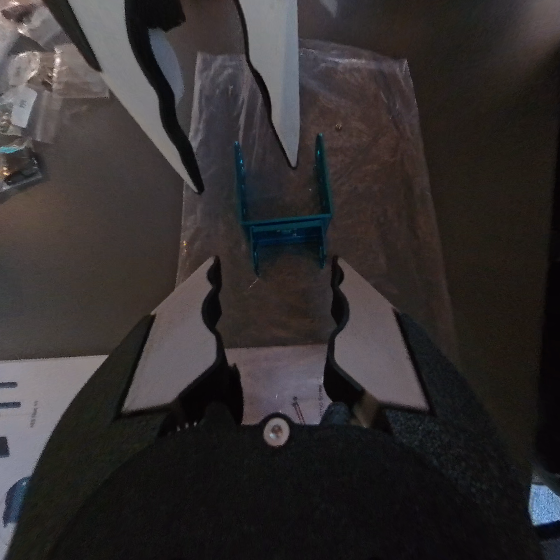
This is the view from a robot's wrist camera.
[request] What is the Euclidean distance between the spot at pixel column 502, row 442 and the spot at pixel column 348, row 95?
[A] 25.5 cm [B] 17.1 cm [C] 38.0 cm
[reply] A
[request] What is the Euclidean distance between the spot at pixel column 500, row 194 and the spot at pixel column 8, row 262?
[A] 9.6 cm [B] 34.7 cm [C] 18.2 cm
[reply] B
[request] What is the Euclidean distance between the spot at pixel column 108, row 280 and the spot at pixel column 200, row 24?
[A] 12.1 cm [B] 23.7 cm
[reply] B
